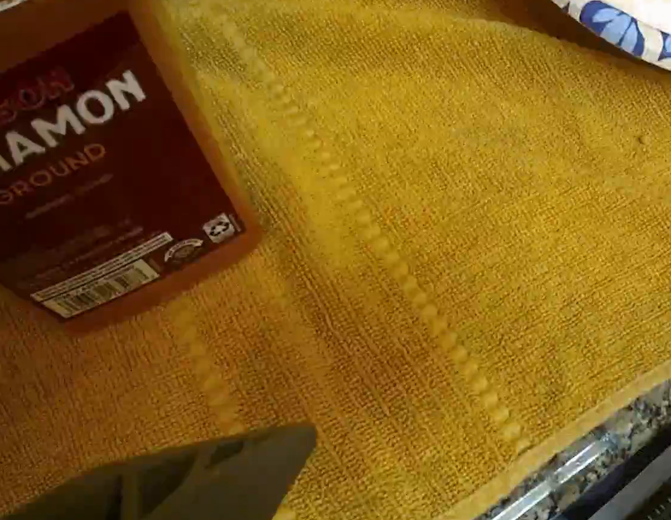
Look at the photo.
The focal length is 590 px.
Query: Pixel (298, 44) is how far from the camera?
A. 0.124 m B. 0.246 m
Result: B
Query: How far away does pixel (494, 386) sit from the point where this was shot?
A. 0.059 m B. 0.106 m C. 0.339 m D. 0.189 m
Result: D
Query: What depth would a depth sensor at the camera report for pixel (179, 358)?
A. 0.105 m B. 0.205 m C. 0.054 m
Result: B
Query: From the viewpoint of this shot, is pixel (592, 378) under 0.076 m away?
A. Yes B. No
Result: B
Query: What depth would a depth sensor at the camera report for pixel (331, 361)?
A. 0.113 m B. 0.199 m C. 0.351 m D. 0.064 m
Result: B
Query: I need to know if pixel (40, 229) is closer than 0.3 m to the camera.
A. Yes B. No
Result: A
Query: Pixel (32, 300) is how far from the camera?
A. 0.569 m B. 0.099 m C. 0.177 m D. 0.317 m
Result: C
